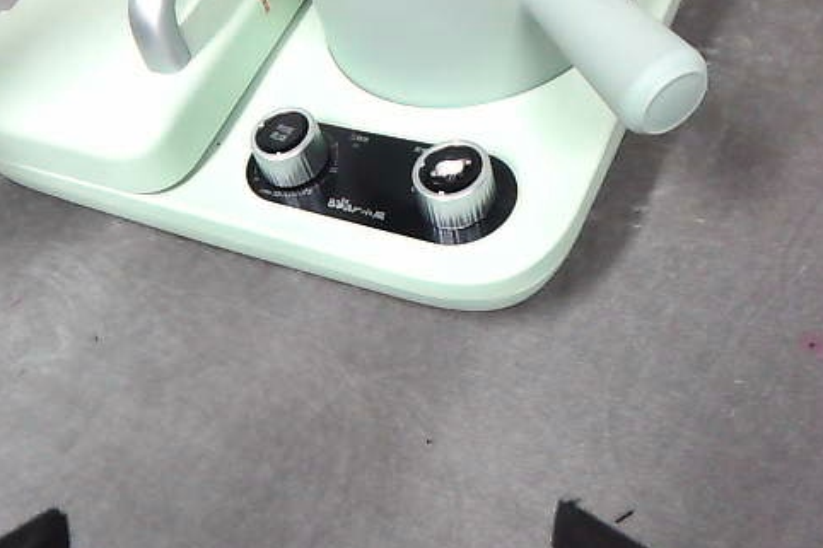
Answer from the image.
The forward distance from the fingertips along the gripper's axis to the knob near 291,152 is 10.2 inches.
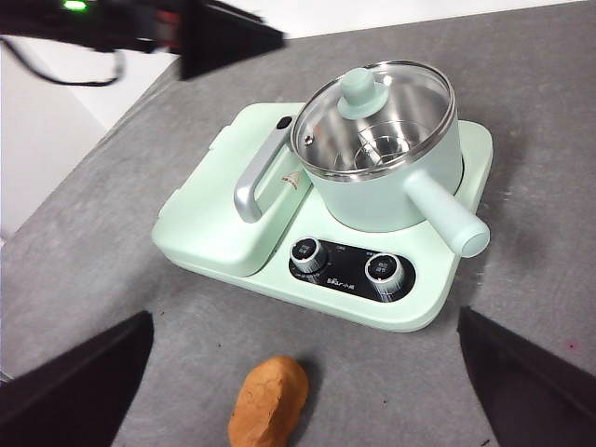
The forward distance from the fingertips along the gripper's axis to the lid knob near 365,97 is 11.2 inches.
